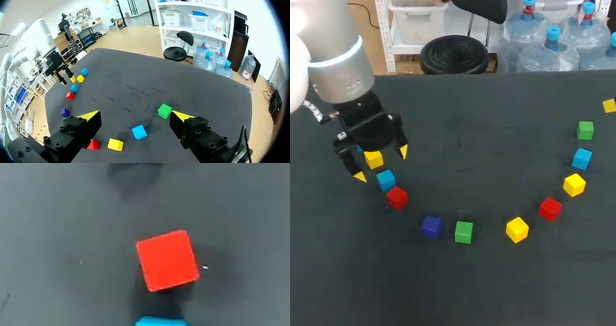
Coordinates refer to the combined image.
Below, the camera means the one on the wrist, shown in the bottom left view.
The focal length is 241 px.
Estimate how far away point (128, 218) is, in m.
0.17
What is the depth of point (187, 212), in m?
0.17
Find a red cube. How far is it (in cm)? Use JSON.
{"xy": [169, 261], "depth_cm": 13.5}
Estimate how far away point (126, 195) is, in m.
0.17
